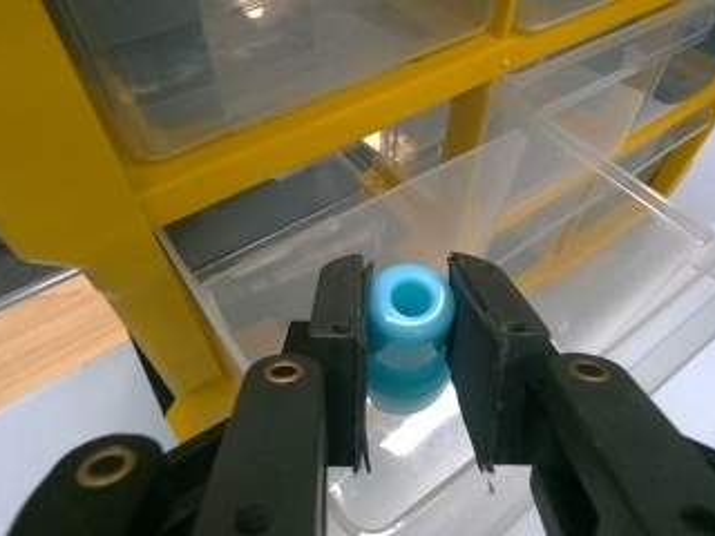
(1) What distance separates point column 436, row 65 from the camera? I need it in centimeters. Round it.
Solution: About 14 centimeters.
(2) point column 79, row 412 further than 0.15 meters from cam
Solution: Yes.
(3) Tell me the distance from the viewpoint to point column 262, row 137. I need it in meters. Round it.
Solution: About 0.12 meters.
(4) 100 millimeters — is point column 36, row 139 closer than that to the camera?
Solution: Yes.
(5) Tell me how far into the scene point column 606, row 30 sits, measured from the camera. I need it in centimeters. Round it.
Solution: About 18 centimeters.
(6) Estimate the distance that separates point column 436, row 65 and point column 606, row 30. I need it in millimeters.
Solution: About 89 millimeters.
